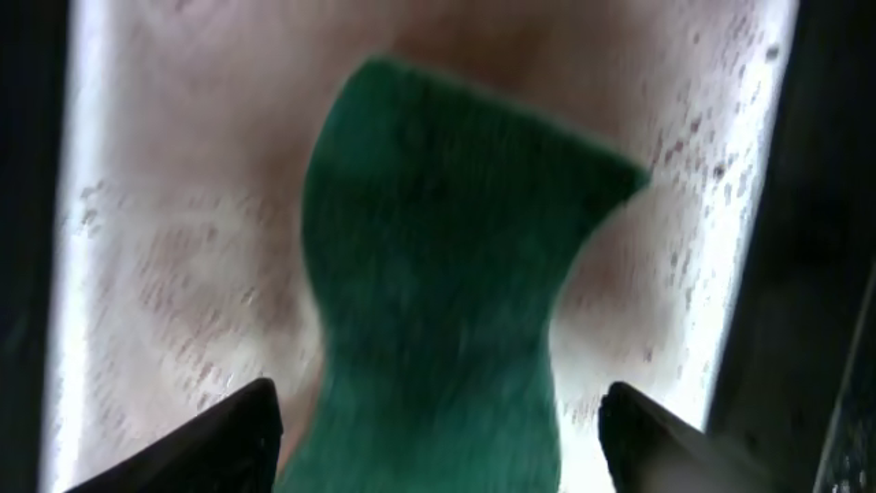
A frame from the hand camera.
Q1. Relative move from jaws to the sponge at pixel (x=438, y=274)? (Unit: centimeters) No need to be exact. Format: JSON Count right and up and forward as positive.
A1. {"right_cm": 0, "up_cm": 2, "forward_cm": 2}

